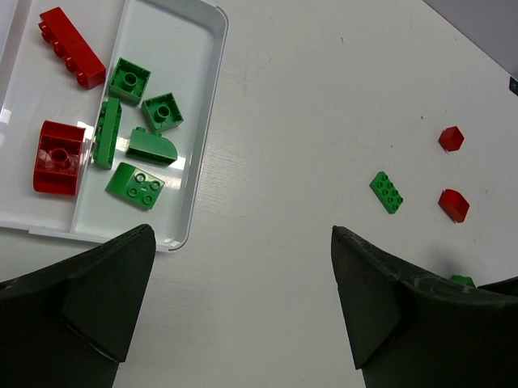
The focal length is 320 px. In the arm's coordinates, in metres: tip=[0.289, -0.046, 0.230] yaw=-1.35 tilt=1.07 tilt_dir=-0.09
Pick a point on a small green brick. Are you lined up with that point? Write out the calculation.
Small green brick: at (382, 186)
Spot straight below the gripper: (150, 231)
Offset right in the image ~ 0.341 m
Offset up in the image ~ 0.068 m
Image right, in the arm's axes = (cos(yaw), sin(yaw)) = (cos(-1.35), sin(-1.35)) = (0.219, -0.976)
Image up, in the arm's axes = (-sin(yaw), cos(yaw)) = (0.976, 0.219)
Move = offset right * image right + offset up * image up = 0.341 * (0.219, -0.976) + 0.068 * (0.976, 0.219) = (0.141, -0.318) m
Target = tip + move = (0.289, -0.046) + (0.141, -0.318) = (0.430, -0.364) m
Length of the move = sqrt(0.141**2 + (-0.318)**2) = 0.348 m
Lined up (within 0.02 m)? 0.348 >= 0.02, so no
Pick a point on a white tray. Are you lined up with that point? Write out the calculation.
White tray: at (173, 38)
Spot straight below the gripper: (150, 231)
Offset right in the image ~ 0.016 m
Offset up in the image ~ 0.218 m
Image right, in the arm's axes = (cos(yaw), sin(yaw)) = (cos(-1.35), sin(-1.35)) = (0.219, -0.976)
Image up, in the arm's axes = (-sin(yaw), cos(yaw)) = (0.976, 0.219)
Move = offset right * image right + offset up * image up = 0.016 * (0.219, -0.976) + 0.218 * (0.976, 0.219) = (0.216, 0.032) m
Target = tip + move = (0.289, -0.046) + (0.216, 0.032) = (0.505, -0.014) m
Length of the move = sqrt(0.216**2 + 0.032**2) = 0.218 m
Lined up (within 0.02 m)? 0.218 >= 0.02, so no
